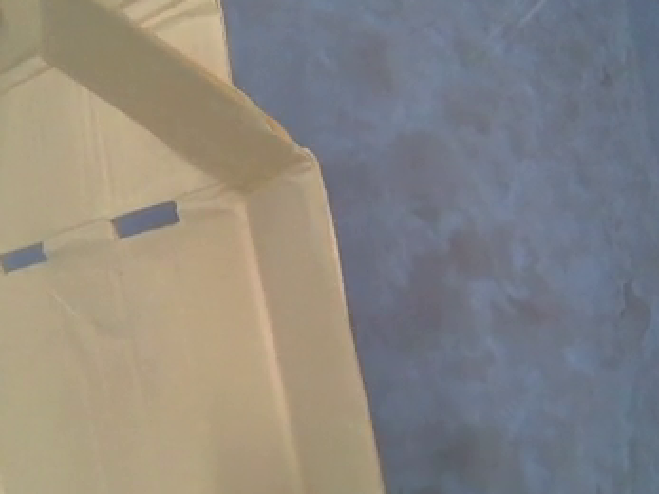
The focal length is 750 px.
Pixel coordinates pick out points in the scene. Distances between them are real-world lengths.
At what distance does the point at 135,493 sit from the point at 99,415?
1.9cm

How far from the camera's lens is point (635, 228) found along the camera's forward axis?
0.573 metres

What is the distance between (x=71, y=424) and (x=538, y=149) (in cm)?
46.1

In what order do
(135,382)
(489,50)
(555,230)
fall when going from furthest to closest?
1. (489,50)
2. (555,230)
3. (135,382)

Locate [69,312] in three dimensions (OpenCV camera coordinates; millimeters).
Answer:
(-60, 15, 172)

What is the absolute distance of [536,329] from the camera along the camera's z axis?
1.600ft

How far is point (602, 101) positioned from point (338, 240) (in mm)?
305

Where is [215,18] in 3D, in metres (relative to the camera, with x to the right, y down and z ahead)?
(-0.023, -0.045, 0.150)

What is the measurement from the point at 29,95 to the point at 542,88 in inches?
19.13

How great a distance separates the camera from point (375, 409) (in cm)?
41.3

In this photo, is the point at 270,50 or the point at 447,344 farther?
the point at 270,50

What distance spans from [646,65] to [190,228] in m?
0.611

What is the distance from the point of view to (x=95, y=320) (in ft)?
0.546

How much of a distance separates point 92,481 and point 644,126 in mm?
589

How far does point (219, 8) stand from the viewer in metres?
0.151

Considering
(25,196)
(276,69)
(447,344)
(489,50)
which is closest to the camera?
(25,196)

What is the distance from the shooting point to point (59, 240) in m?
0.174

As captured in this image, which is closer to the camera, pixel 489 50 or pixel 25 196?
pixel 25 196

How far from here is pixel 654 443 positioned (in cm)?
49.2

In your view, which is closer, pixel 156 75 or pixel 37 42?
pixel 156 75

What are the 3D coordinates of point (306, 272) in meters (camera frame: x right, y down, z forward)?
(-0.004, 0.004, 0.128)

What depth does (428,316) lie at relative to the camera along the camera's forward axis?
455 mm

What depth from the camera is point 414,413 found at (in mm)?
423
